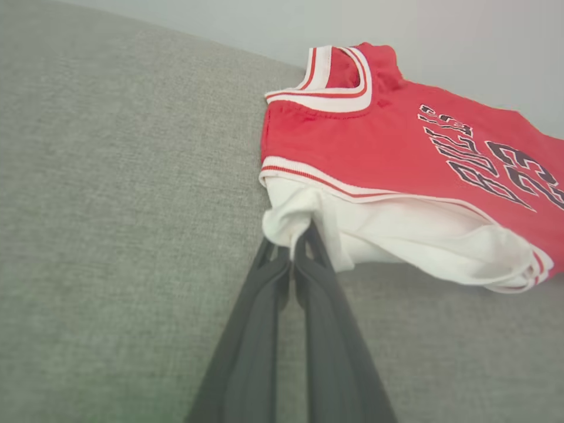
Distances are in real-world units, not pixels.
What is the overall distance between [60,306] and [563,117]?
0.751 m

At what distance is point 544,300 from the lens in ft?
0.544

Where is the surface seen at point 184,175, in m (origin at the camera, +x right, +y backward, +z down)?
(-0.052, -0.157, -0.020)

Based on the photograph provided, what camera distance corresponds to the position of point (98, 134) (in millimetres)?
162

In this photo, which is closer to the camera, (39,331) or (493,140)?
(39,331)

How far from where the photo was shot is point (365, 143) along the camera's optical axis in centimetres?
21.8

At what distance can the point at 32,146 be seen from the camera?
0.148 metres

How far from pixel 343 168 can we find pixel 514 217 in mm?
136

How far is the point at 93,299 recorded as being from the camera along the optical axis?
0.113 meters

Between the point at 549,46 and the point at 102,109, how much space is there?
23.68 inches

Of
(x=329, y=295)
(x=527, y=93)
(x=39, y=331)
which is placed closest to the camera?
(x=329, y=295)

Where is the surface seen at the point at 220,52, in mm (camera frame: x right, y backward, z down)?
(-57, -265, -147)

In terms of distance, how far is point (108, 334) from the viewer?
0.352 ft

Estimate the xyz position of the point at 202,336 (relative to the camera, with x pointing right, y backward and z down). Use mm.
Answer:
(-30, -113, 48)

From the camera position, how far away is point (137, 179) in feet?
0.490

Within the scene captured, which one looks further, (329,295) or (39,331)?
(39,331)

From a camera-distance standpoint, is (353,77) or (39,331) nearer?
(39,331)

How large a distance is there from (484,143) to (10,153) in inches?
14.68

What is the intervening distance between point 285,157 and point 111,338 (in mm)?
124

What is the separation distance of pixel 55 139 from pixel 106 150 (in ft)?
0.084

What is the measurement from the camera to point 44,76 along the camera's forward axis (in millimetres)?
182

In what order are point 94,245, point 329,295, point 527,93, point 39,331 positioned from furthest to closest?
point 527,93 > point 94,245 > point 39,331 > point 329,295

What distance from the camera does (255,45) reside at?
1.420 ft
